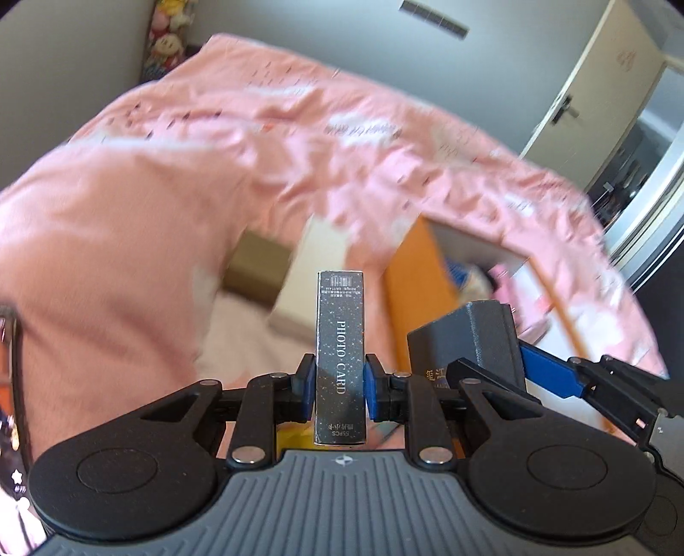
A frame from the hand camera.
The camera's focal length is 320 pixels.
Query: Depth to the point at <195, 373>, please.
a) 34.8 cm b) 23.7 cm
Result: b) 23.7 cm
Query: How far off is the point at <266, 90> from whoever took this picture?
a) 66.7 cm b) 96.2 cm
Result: a) 66.7 cm
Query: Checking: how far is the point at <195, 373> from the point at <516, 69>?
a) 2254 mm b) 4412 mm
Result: a) 2254 mm
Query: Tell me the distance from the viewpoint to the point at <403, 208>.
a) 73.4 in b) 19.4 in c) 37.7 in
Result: b) 19.4 in
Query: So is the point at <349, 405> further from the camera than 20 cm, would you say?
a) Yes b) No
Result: b) No
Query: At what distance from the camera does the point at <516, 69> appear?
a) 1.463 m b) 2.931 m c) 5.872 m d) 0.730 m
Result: a) 1.463 m
